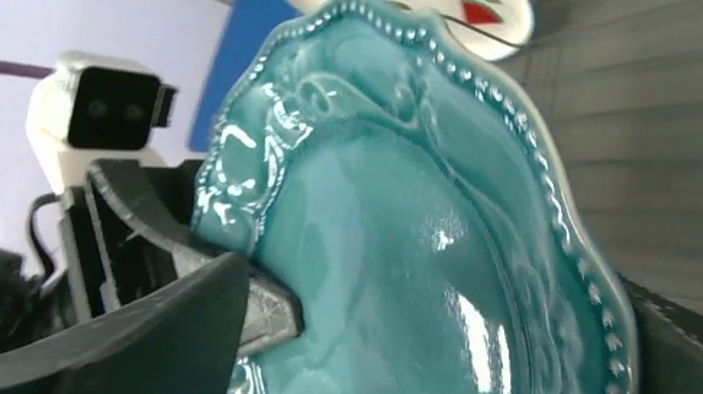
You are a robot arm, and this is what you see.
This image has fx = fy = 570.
lateral correction for the teal plate at pixel [374, 204]: Left 0.9cm
forward distance from the fingertips along the tool axis to the teal plate at pixel [374, 204]: 1.7cm
